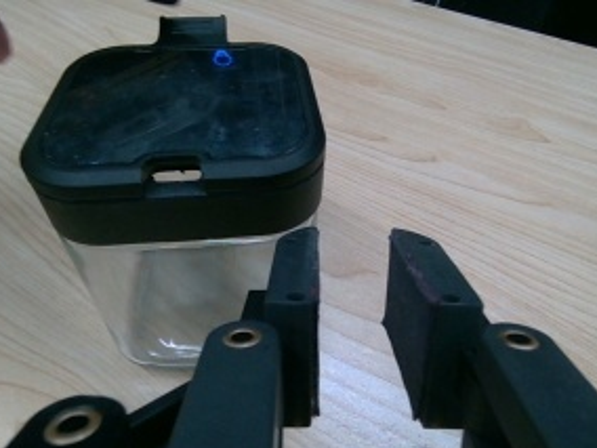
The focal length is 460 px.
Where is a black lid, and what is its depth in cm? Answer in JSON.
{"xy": [194, 104], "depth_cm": 12.2}
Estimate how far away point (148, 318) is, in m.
0.142
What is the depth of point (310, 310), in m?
0.074
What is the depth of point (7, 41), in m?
0.151
